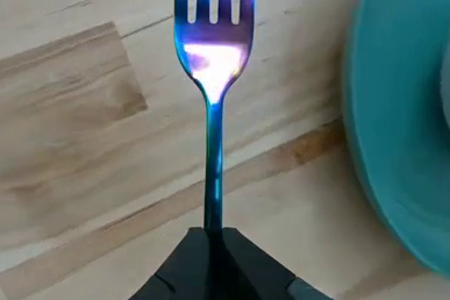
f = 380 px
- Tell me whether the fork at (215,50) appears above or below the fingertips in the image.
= above
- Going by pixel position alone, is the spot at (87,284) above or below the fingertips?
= below
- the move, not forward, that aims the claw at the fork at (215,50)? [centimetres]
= left 0.1, up 5.4
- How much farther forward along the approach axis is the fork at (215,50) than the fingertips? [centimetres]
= 1.8
